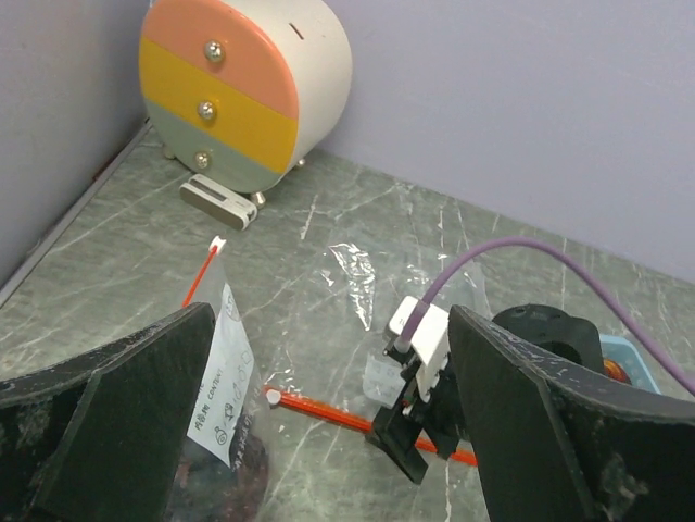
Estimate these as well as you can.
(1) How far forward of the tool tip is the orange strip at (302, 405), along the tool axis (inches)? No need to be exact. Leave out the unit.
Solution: 4
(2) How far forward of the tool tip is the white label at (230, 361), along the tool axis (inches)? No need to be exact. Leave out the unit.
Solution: 3
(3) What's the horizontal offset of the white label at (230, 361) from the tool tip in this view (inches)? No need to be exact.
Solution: left 4
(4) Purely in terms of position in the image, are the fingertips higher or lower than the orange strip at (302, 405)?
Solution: Higher
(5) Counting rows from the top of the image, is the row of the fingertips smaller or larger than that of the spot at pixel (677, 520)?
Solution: Smaller
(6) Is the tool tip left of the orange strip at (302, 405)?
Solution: No
